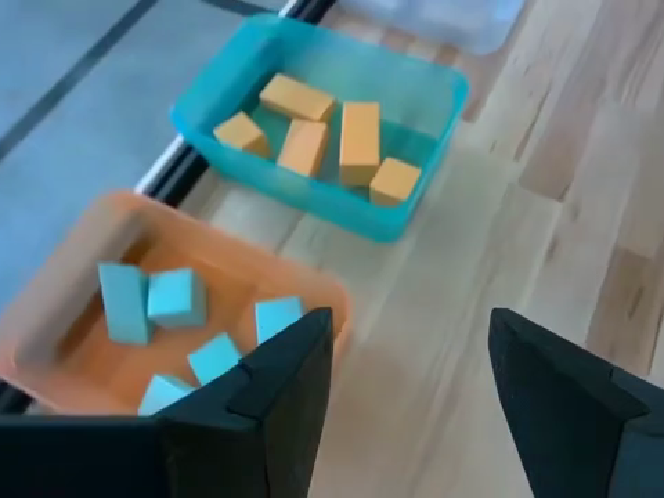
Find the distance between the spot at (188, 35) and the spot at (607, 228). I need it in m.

1.810 m

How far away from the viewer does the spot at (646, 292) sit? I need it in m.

0.290 m

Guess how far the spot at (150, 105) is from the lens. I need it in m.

1.626 m

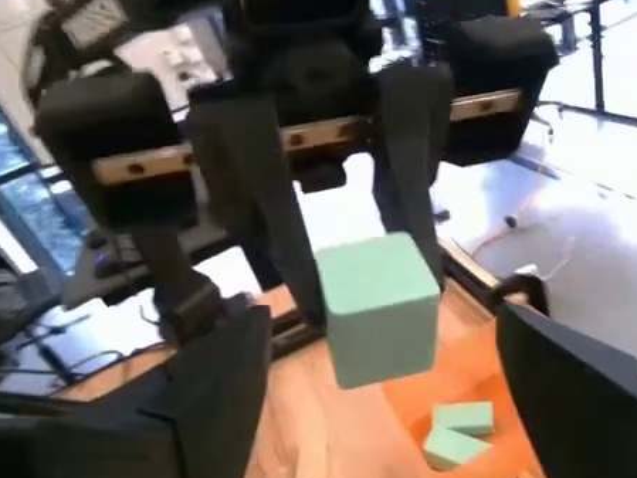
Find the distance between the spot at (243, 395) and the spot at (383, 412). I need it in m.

0.485 m

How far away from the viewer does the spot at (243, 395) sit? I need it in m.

0.086 m

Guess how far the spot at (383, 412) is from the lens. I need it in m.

0.530 m

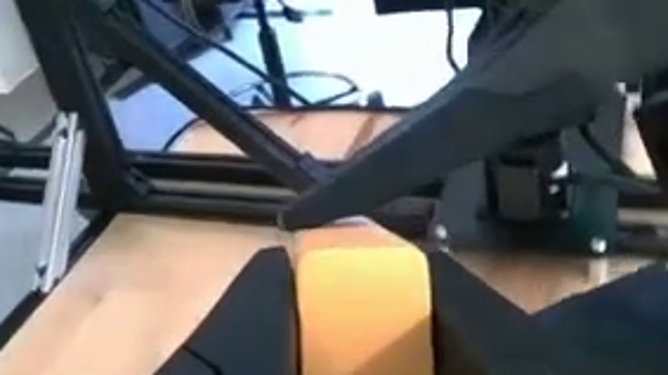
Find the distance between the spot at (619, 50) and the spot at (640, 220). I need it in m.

0.465 m

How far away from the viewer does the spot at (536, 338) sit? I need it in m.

0.079 m

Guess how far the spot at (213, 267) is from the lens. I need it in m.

0.615 m

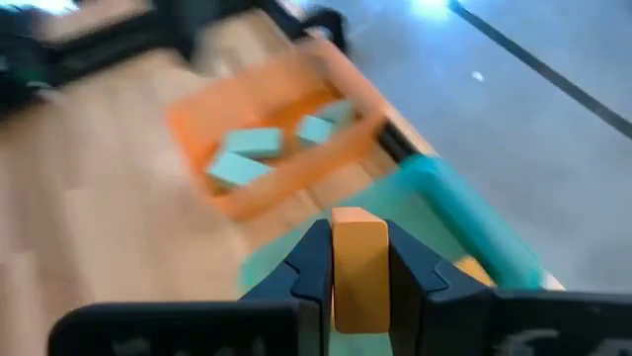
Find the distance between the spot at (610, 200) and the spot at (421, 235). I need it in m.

1.374 m

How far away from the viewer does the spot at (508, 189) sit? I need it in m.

1.276 m

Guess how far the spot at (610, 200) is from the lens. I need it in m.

1.225 m

